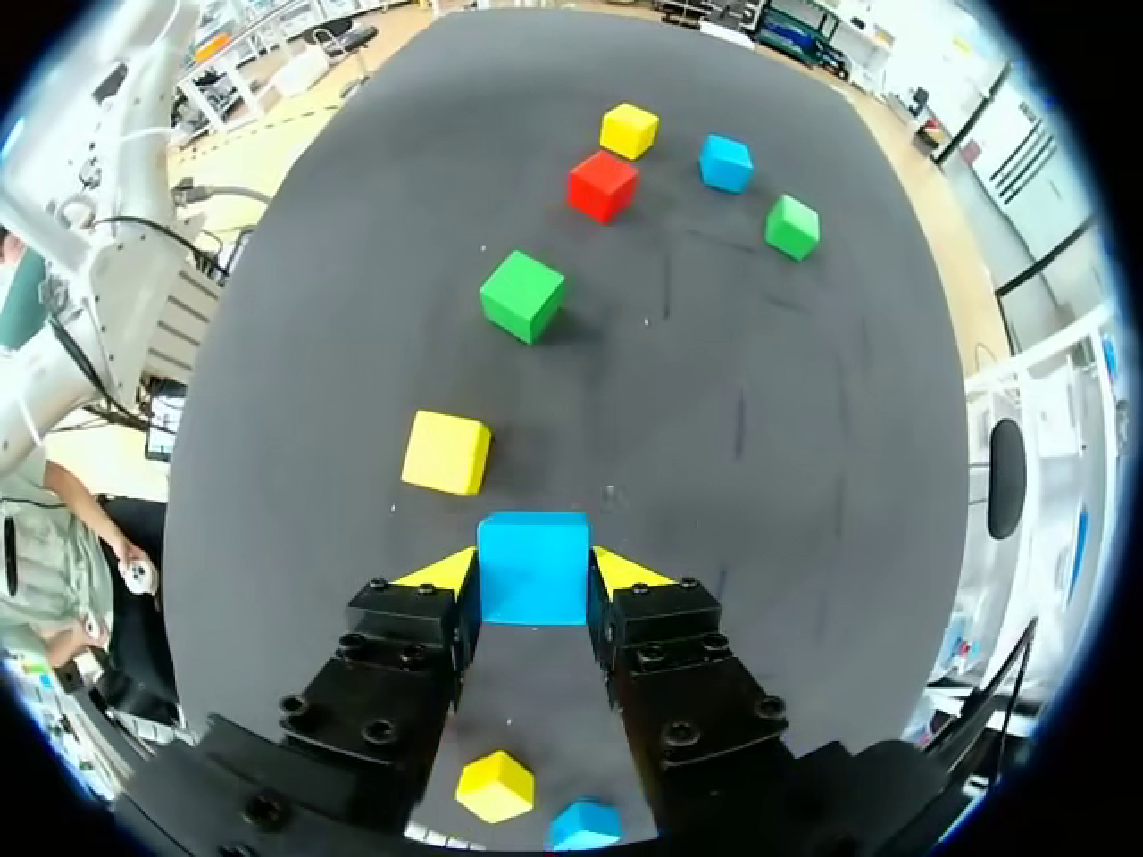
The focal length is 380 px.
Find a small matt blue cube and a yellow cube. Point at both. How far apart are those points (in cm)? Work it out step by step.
Small matt blue cube: at (724, 159), depth: about 19.3 cm
Yellow cube: at (447, 456), depth: about 15.2 cm
Offset across the image: about 25.2 cm
Depth offset = 19.3 - 15.2 = 4.1 cm
Distance = sqrt(offset across the image^2 + depth offset^2) = sqrt(25.2^2 + 4.1^2) = 25.5 cm
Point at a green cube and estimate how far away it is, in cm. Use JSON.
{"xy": [792, 224], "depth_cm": 18.3}
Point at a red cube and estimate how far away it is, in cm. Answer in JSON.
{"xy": [600, 186], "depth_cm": 18.5}
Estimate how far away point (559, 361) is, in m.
0.192
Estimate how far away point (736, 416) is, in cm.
18.5
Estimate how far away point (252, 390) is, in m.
0.191
